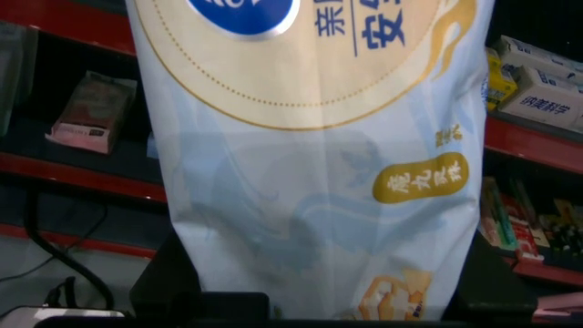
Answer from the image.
> Would the spot at pixel (46, 281) be farther from the viewpoint than the spot at pixel (532, 111)? Answer yes or no.
Yes
> Would the spot at pixel (100, 271) be farther from the viewpoint than the spot at pixel (148, 171)? Answer yes or no.
Yes
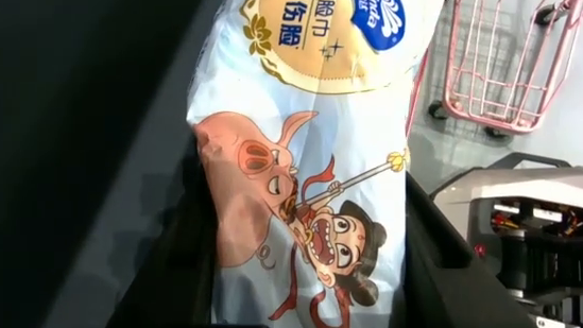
> Would the spot at pixel (446, 123) be farther from the viewpoint than the spot at pixel (14, 2)? Answer yes or no.
Yes
> Would the spot at pixel (13, 104) be farther from the viewpoint than the spot at pixel (499, 134)? Answer yes or no.
No
